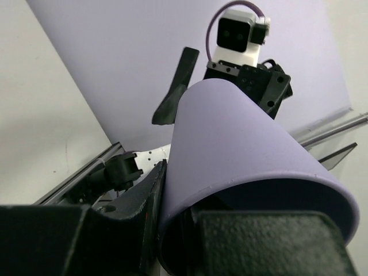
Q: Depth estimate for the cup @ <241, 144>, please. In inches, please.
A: 3.5 inches
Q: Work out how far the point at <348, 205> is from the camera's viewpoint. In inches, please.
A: 3.3 inches
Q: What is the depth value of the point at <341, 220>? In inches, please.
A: 3.7 inches
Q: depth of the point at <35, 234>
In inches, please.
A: 1.2 inches
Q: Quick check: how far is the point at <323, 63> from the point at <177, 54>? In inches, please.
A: 19.9 inches
